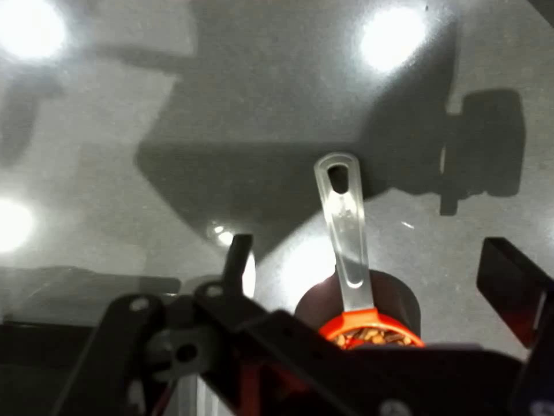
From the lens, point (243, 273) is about 13 cm away.
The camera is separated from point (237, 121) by 20 cm.
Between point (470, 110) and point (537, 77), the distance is 3 cm.
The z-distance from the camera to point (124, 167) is 20 cm.
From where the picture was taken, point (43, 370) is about 19 cm away.
